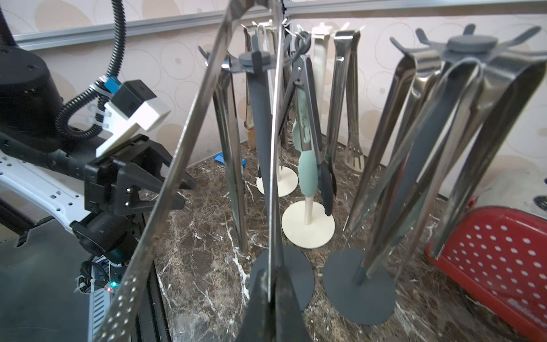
(1) Point (267, 121) and point (154, 39): which one is nearer to the camera?
Solution: Point (267, 121)
(2) Point (414, 284) vs point (339, 93): is the first one nearer the camera? Answer yes or no.
Solution: No
(3) Give the depth of point (307, 70) relative to the camera.
Solution: 248 mm
(4) Judging by depth only, is point (132, 149) nearer to the viewer than point (465, 256)? Answer yes or no.
Solution: Yes
(5) Any idea how far point (307, 70) is from point (465, 256)?
Solution: 417 mm
(6) In three-dimensional space, how far apart are point (339, 93) and point (414, 284)?
Solution: 392 mm
(7) How much distance lies between point (132, 149) and point (267, 121), point to point?
Solution: 193 mm
